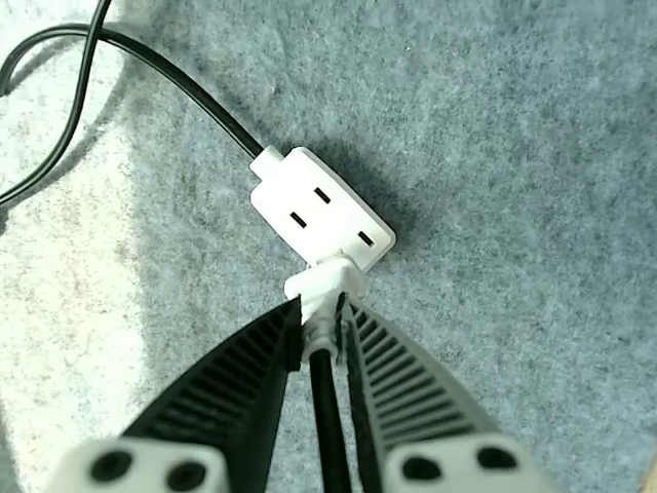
How big is the depth gap between the spot at (271,216) and the spot at (440,414)? I need it in mm.

around 79mm

The white outlet socket at (320,211) and the spot at (14,303): how much farther off is the second one? I need it in mm.

around 59mm

camera distance: the spot at (129,23) less than the spot at (508,414)?

yes

What is the depth value of the spot at (390,279)? I need it in mm.

around 190mm

How far off is the spot at (334,95) from whoever took this picture? I need it in mm.

around 167mm

Any idea how far the white outlet socket at (320,211) is from the spot at (334,95)? I need it in mm.

around 43mm

